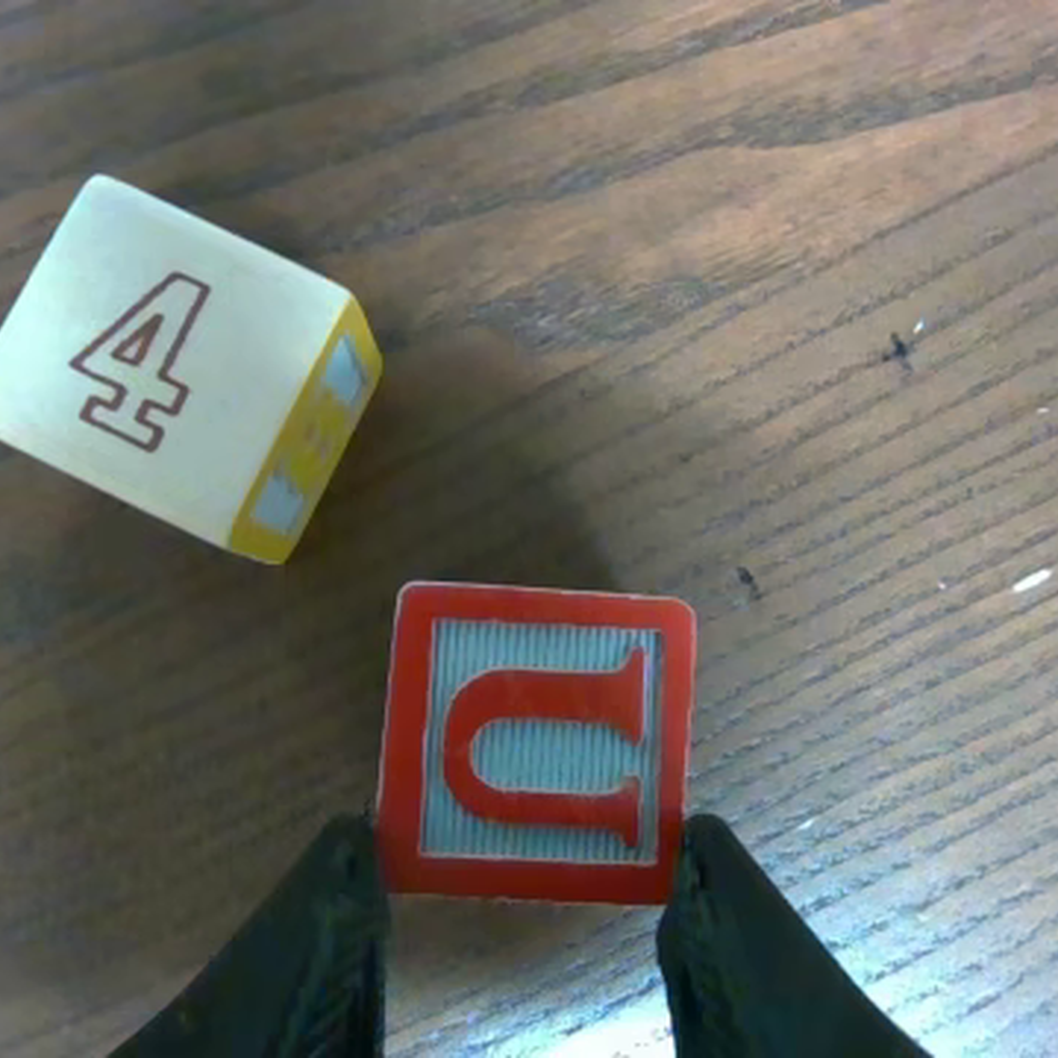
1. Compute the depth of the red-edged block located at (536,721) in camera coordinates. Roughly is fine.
About 0.09m
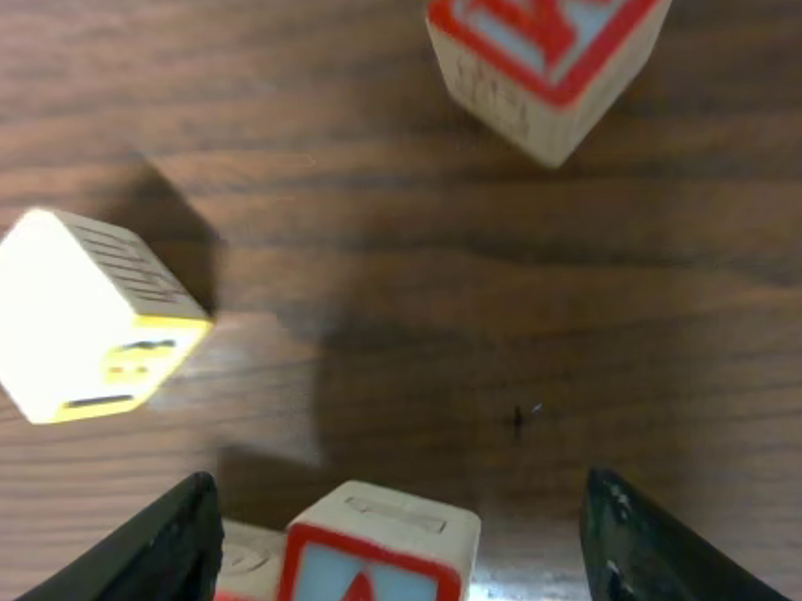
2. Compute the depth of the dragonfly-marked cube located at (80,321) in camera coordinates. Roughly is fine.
About 0.11m
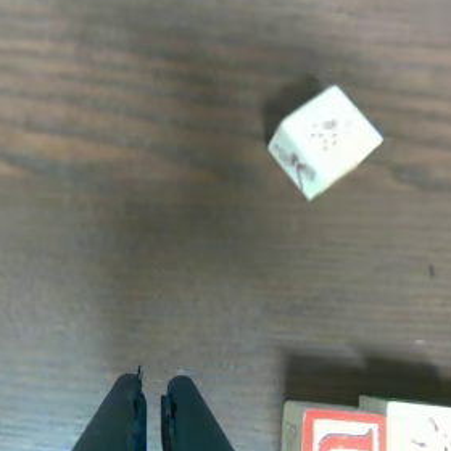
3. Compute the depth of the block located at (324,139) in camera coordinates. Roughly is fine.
About 0.21m
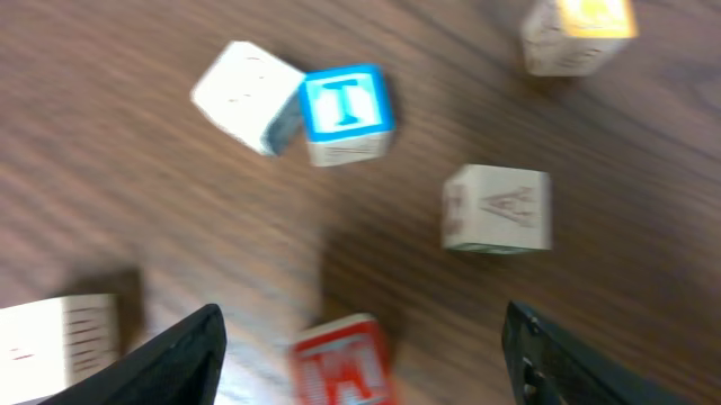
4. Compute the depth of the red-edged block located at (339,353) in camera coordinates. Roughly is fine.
About 0.12m
